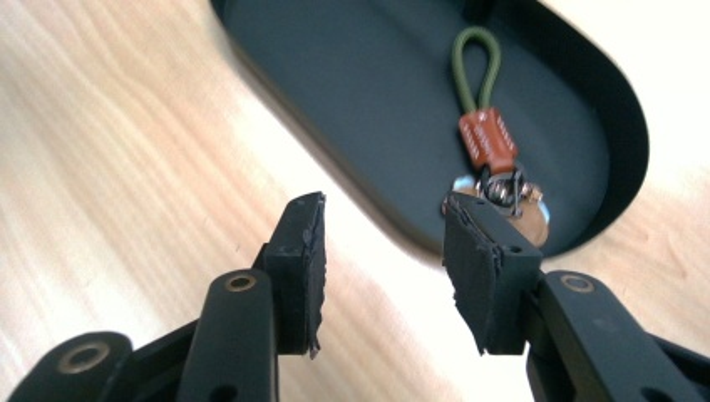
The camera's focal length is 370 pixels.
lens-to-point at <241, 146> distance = 22.4 centimeters
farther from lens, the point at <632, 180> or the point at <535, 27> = the point at <535, 27>
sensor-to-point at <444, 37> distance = 24.6 centimeters
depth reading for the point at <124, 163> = 22.3 centimeters
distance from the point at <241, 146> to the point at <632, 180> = 22.1 centimeters
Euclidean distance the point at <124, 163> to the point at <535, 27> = 26.9 centimeters
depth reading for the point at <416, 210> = 20.9 centimeters
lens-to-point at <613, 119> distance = 21.0 centimeters
